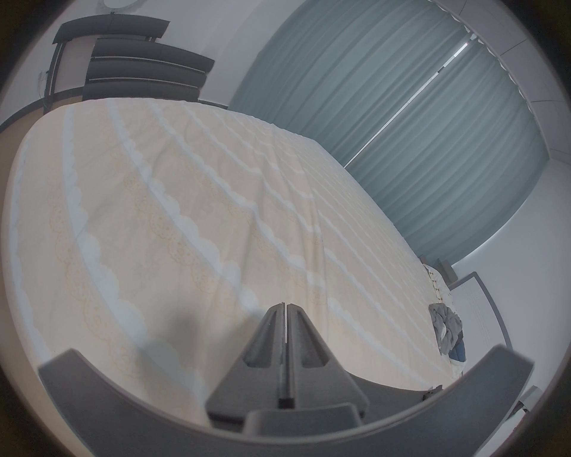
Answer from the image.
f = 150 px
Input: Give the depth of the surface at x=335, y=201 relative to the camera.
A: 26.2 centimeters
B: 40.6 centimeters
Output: B
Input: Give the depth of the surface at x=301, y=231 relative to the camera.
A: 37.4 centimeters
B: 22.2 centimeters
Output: B
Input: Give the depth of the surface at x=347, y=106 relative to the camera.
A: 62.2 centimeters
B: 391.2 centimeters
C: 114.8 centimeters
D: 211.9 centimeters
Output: C
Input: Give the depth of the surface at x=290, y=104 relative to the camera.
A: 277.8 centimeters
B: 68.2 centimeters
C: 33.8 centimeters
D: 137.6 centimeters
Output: D
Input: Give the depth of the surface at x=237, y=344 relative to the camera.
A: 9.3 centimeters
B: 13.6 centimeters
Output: A
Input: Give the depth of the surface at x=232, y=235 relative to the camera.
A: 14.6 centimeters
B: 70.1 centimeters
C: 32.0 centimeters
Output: A
